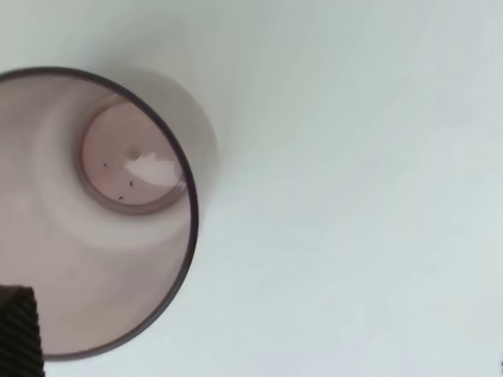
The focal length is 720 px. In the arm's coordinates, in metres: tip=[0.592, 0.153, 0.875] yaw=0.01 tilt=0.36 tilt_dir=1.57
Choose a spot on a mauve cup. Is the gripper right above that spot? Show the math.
Mauve cup: at (56, 158)
Spot straight below the gripper: (262, 201)
Error right in the image ≈ -0.066 m
Error up in the image ≈ 0.016 m
Image right, in the arm's axes = (cos(yaw), sin(yaw)) = (cos(0.01), sin(0.01)) = (1.000, 0.010)
Image up, in the arm's axes = (-sin(yaw), cos(yaw)) = (-0.010, 1.000)
Move = error right × image right + error up × image up = -0.066 × (1.000, 0.010) + 0.016 × (-0.010, 1.000) = (-0.066, 0.015) m
Goal = tip + move = (0.592, 0.153) + (-0.066, 0.015) = (0.526, 0.168) m
Distance to move = √((-0.066)² + 0.015²) = 0.068 m
Lined up (within 0.02 m)? 0.068 ≥ 0.02, so no
